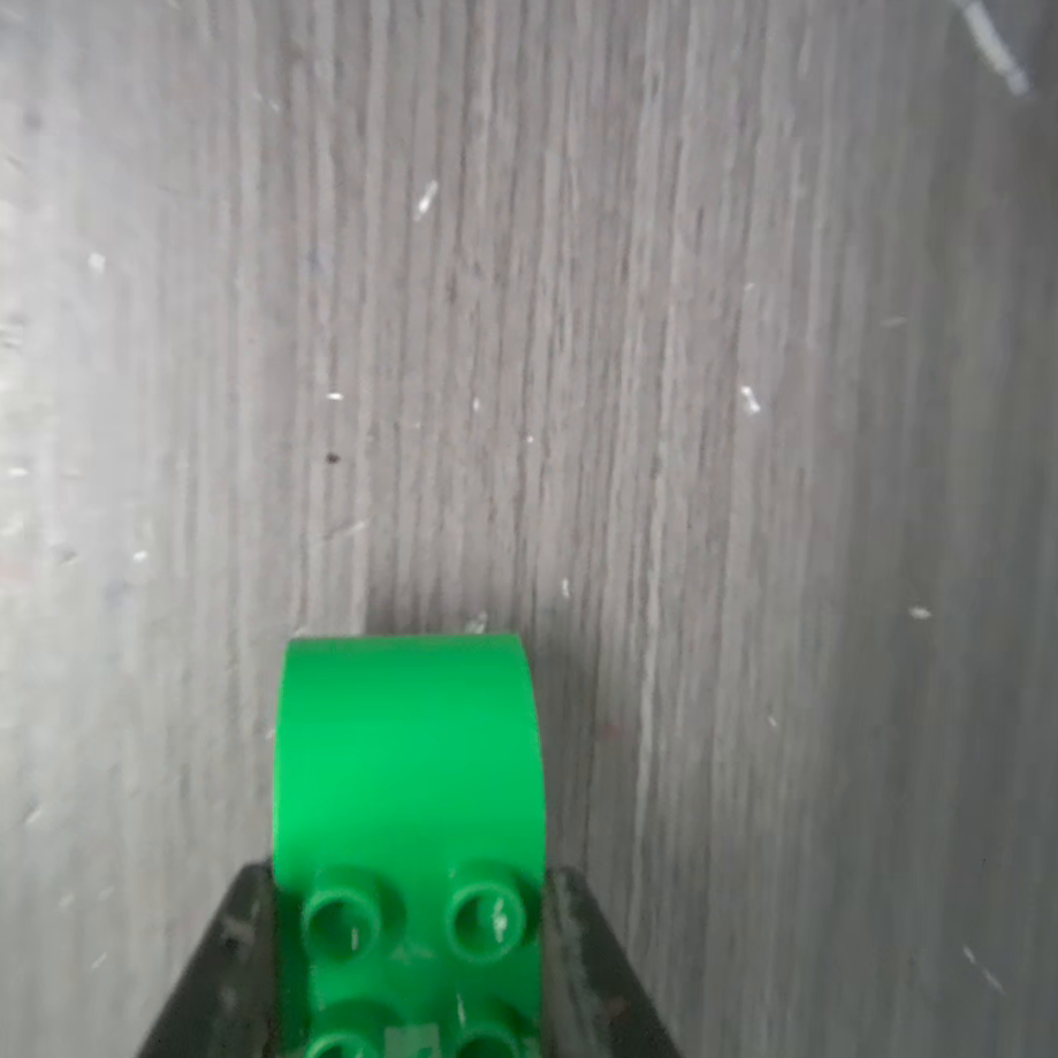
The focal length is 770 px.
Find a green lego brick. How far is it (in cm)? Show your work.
Location: (408, 738)
Edges: (275, 875), (544, 868)
Apparent size = √((544 − 275)² + (875 − 868)²) = 269 px
True size ≈ 3.0 cm
Distance = focal length × true size ÷ apparent size = 770 × 3.0 ÷ 269 = 8.6 cm
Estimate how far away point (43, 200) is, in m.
0.11
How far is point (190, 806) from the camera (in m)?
0.12
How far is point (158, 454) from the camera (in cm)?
11.7
